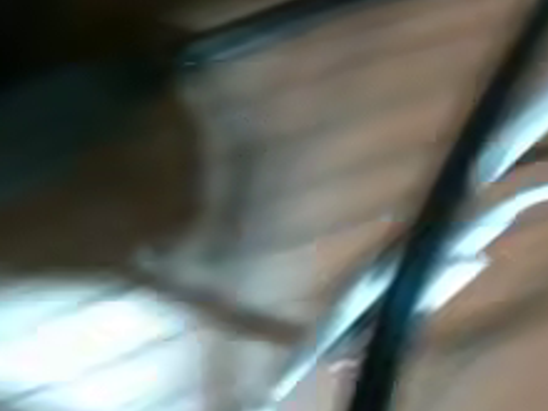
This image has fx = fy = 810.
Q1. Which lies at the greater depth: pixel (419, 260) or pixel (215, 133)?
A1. Pixel (419, 260).

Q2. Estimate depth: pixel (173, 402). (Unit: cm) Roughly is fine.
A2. 12 centimeters.

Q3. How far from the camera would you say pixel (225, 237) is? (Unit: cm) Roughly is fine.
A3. 11 centimeters.

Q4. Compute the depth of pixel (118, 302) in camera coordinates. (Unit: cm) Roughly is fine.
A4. 11 centimeters.

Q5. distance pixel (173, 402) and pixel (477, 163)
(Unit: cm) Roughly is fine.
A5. 6 centimeters.

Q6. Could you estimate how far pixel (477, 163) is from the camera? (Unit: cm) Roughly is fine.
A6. 12 centimeters.

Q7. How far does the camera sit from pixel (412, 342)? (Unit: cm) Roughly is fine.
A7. 14 centimeters.

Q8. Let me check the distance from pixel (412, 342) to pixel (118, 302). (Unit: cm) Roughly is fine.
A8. 5 centimeters.

